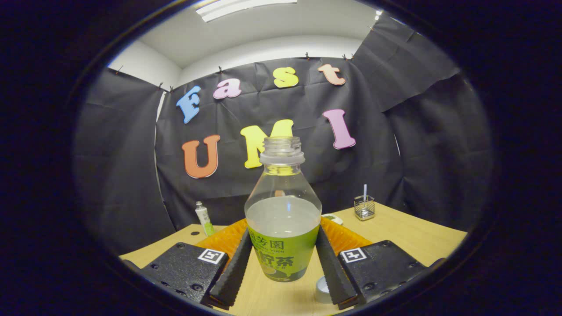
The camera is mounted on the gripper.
Looking at this photo, is the point at [202, 179] farther from the camera than the point at [189, 236]? Write 1 for yes and 0 for no.
=> 1
Say the depth of the point at [313, 171]. In inches, please.
=> 31.6 inches
Measure the straw-like stick @ [365, 192] to the orange ribbed mat @ [221, 239], straight line. In inches, please.
=> 24.3 inches
Looking at this photo, is the point at [379, 135] or the straw-like stick @ [365, 192] farther from where the picture was taken?
=> the point at [379, 135]
For this image, is the camera closer to the point at [184, 126] or not, when compared with the orange ribbed mat @ [221, 239]? Write 1 for yes and 0 for no.
=> 0
Which lies at the greater depth: the point at [402, 189] or the point at [242, 76]?
=> the point at [242, 76]
Estimate the distance that separates the point at [242, 76] and the point at [379, 135]. In inches, please.
=> 45.4 inches
What's the straight distance from the point at [189, 236] over to the point at [202, 179]? In inches, please.
=> 17.1 inches
